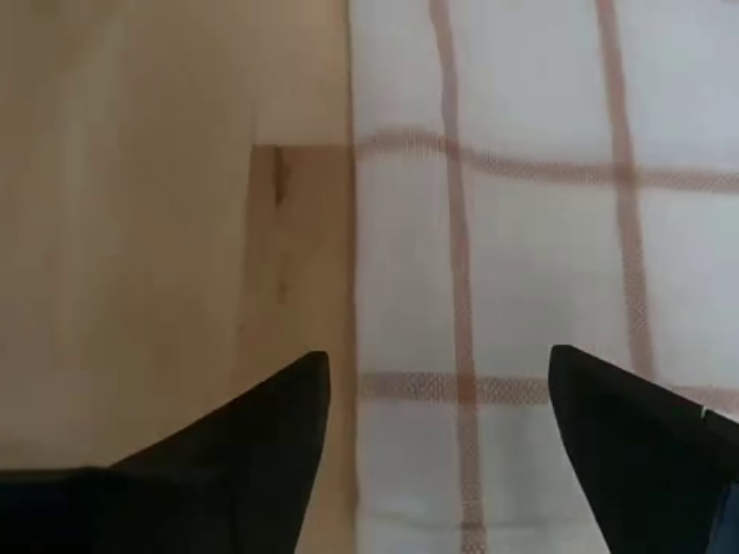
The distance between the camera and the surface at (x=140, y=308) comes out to 14.0 cm.
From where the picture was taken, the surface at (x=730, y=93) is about 14.3 cm away.
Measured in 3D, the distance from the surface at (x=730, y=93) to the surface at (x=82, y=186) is 19.3 cm.
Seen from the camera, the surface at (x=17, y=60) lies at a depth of 15.3 cm.
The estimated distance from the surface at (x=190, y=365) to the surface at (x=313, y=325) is 3.4 cm.
